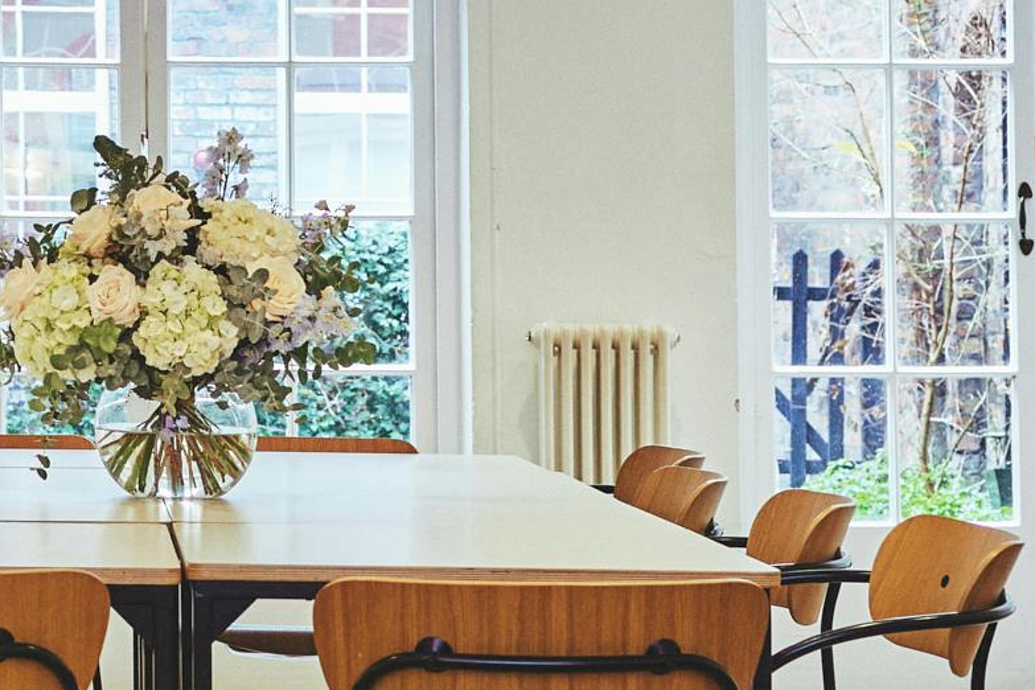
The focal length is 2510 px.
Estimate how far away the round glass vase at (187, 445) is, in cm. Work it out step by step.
Edge pixels: (95, 438), (257, 447)
Actual span ≈ 26.2 cm
Span in pixels = √((257 − 95)² + (447 − 438)²) = 162 px
Depth = focal length × actual span / span in pixels = 2510 × 26.2 / 162 = 405.9 cm
